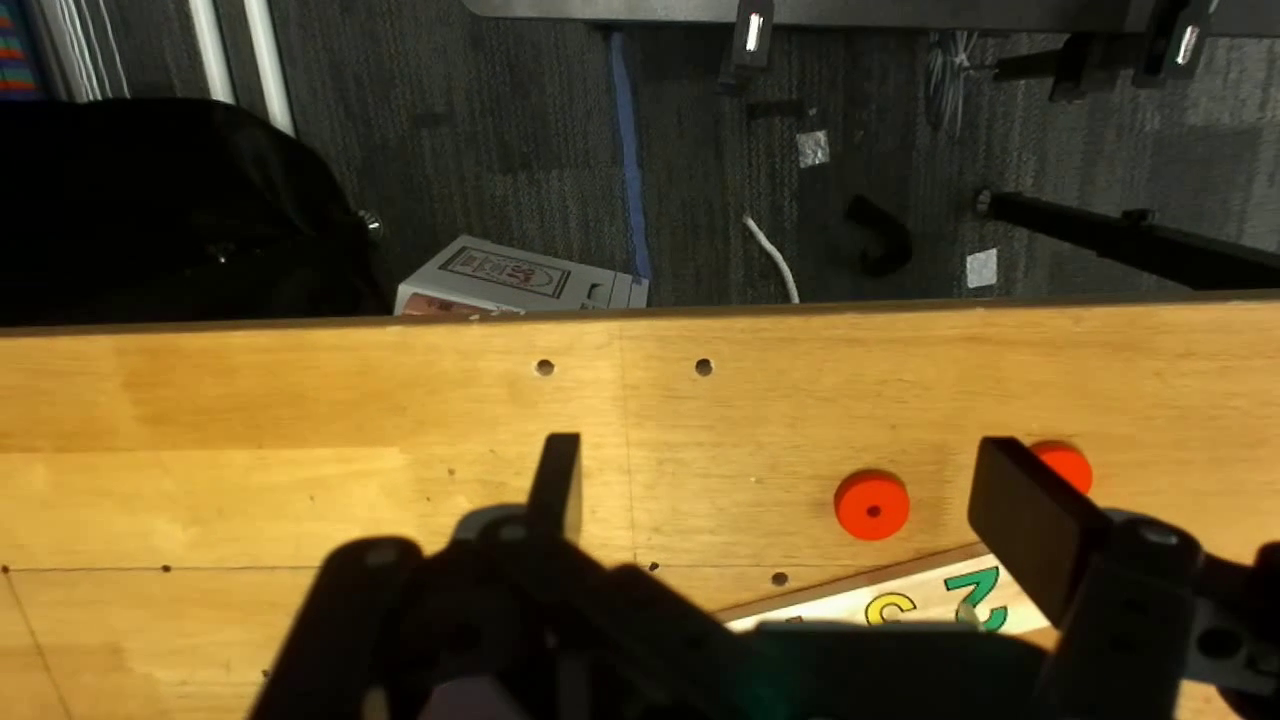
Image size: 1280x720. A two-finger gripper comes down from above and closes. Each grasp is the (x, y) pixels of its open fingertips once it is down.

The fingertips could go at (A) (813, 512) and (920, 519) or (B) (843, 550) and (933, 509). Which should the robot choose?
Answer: A

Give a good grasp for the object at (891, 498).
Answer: [[817, 520], [925, 483]]

